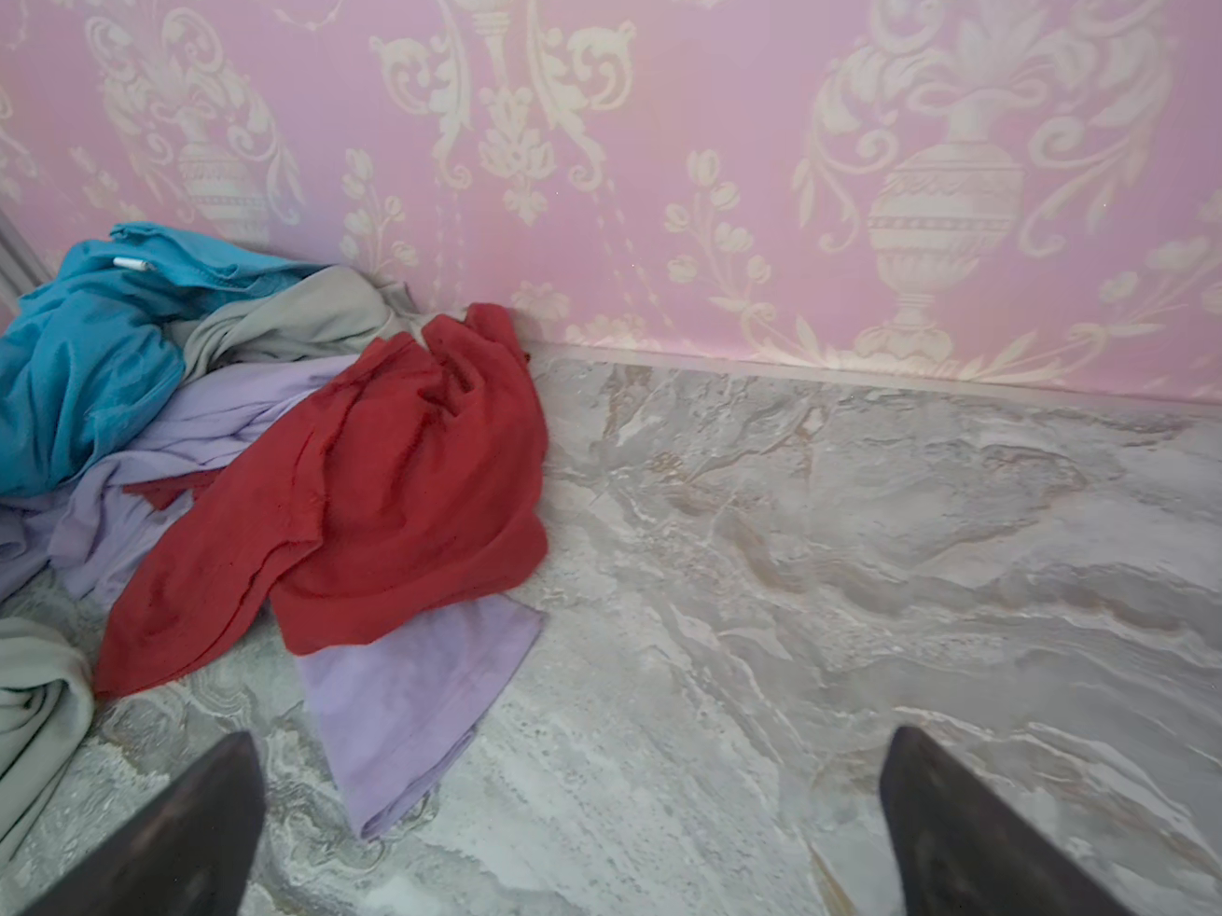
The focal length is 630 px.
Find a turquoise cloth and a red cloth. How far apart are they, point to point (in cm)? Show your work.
Turquoise cloth: pixel (42, 399), depth ≈ 39.2 cm
Red cloth: pixel (366, 520), depth ≈ 32.9 cm
Difference in the image plane ≈ 23.0 cm
Depth difference = 39.2 - 32.9 = 6.3 cm
Distance = √(difference in the image plane² + depth difference²) = √(23.0² + 6.3²) = 23.8 cm
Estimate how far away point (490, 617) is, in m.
0.357
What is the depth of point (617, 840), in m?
0.282
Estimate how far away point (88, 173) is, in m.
0.583
